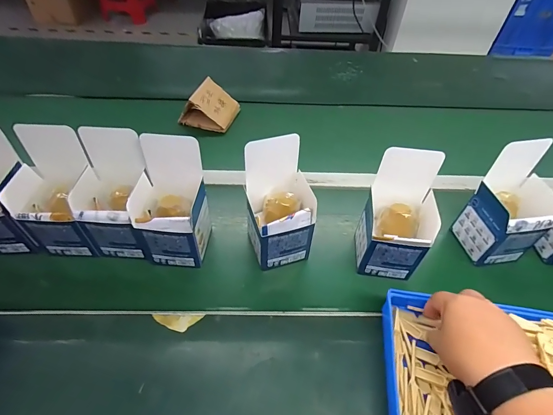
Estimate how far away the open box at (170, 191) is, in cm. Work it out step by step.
Opposite edges: (175, 135), (167, 265)
True size ≈ 19.1 cm
Size in pixels = sqrt((175 - 167)^2 + (265 - 135)^2) = 130 px
Focal length ≈ 320 px
Depth = focal length * true size / size in pixels = 320 * 19.1 / 130 = 47.0 cm
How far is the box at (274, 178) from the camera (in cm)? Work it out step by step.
Opposite edges: (277, 136), (285, 265)
True size ≈ 19.1 cm
Size in pixels = sqrt((285 - 277)^2 + (265 - 136)^2) = 129 px
Depth = focal length * true size / size in pixels = 320 * 19.1 / 129 = 47.4 cm
